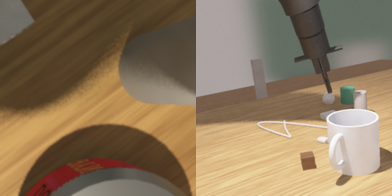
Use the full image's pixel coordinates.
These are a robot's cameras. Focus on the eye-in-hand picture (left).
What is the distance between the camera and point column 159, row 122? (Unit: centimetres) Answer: Around 21.1 centimetres
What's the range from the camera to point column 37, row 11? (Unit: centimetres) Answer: Around 19.1 centimetres
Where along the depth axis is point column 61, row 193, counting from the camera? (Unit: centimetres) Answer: Around 16.2 centimetres
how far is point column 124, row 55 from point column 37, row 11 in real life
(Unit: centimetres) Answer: Around 4.5 centimetres
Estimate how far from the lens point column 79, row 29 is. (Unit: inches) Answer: Around 7.8 inches
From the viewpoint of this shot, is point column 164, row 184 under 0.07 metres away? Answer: No
